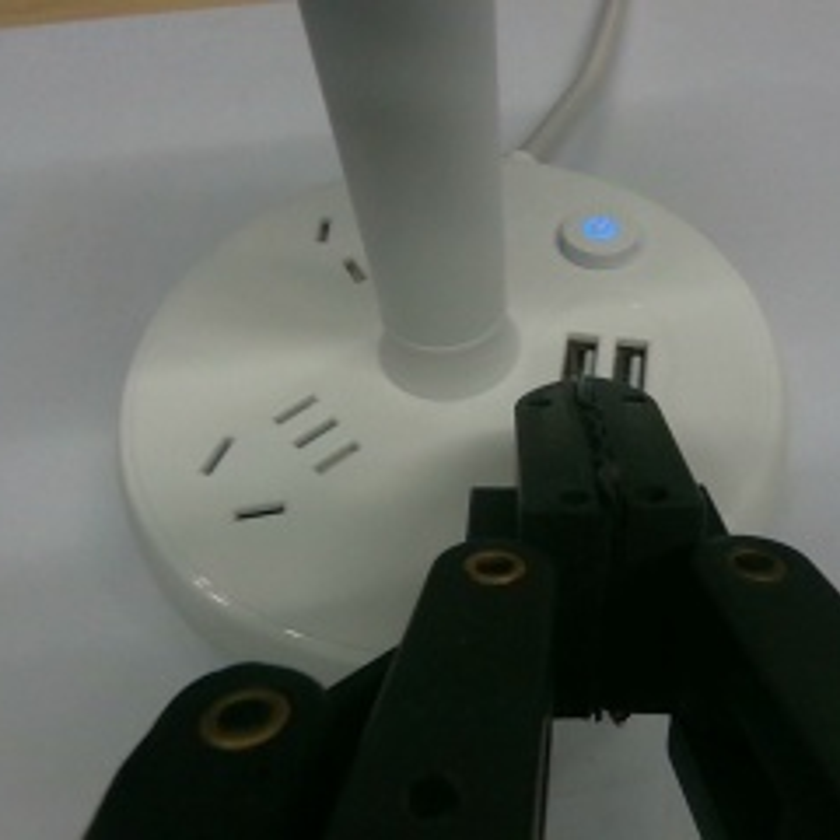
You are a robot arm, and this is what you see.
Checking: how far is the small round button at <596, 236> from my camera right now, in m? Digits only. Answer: 0.149
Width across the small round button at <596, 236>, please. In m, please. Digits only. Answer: 0.015
